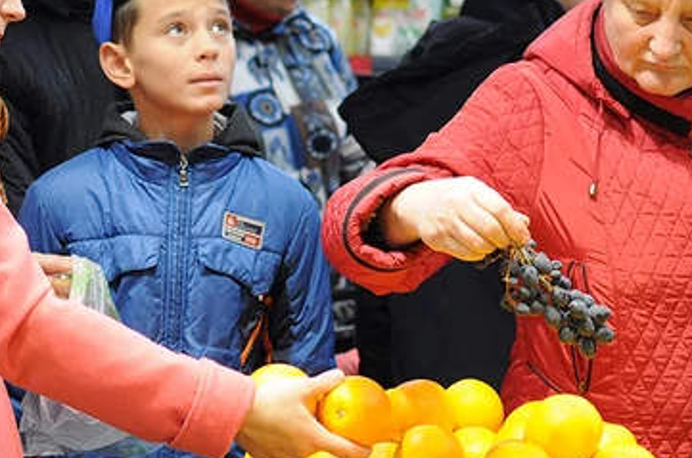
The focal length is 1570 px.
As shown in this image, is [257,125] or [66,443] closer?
[66,443]

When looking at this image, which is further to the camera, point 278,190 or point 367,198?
point 278,190

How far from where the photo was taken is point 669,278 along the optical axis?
97.4 inches

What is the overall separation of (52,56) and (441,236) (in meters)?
1.63

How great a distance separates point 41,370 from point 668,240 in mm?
1036

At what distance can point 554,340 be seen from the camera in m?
2.53

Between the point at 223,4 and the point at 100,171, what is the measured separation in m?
0.38

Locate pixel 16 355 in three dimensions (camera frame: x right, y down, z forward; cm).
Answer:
(-41, 16, 199)

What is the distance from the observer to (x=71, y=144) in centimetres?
350

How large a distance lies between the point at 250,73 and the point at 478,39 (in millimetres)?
809

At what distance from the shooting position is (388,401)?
2155 millimetres

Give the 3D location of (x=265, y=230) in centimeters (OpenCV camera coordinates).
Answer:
(-14, 0, 282)

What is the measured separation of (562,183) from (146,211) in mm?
748

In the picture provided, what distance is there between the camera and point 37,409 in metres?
2.42

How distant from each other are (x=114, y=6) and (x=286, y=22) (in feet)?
4.79

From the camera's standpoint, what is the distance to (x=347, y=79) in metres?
4.47

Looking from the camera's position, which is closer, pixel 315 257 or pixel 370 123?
pixel 315 257

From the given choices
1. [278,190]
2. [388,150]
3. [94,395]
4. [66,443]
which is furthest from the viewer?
[388,150]

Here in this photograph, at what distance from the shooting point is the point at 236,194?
2836mm

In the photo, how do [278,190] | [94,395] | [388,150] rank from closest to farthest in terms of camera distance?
1. [94,395]
2. [278,190]
3. [388,150]

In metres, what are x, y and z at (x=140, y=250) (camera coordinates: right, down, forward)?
(-0.36, 0.04, 2.74)

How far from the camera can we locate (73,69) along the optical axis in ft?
11.7

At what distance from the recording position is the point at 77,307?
2.04 metres
